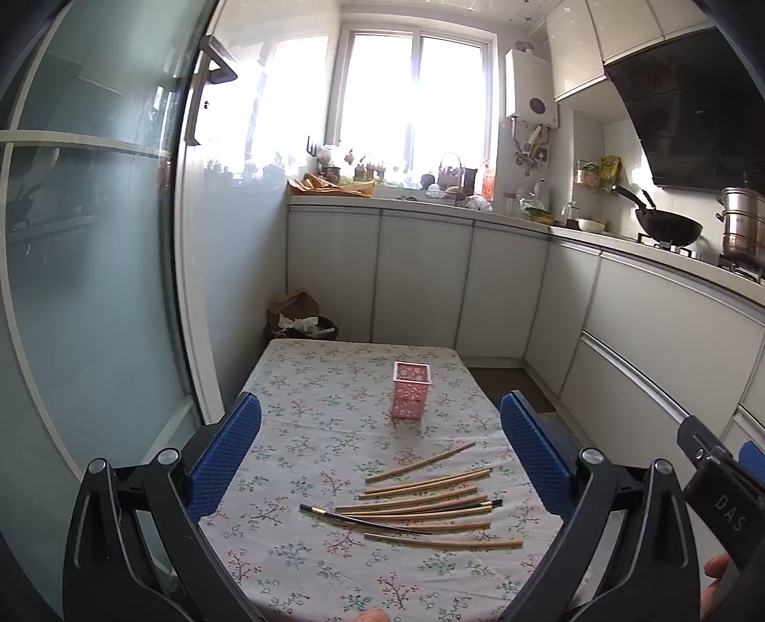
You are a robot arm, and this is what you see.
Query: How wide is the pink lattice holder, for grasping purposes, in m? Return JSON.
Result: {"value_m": 0.068}
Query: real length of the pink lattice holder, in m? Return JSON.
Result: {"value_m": 0.124}
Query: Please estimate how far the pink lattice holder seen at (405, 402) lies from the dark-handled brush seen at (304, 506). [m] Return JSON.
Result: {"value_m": 0.304}
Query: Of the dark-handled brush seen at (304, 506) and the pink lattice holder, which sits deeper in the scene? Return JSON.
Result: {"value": "pink lattice holder"}
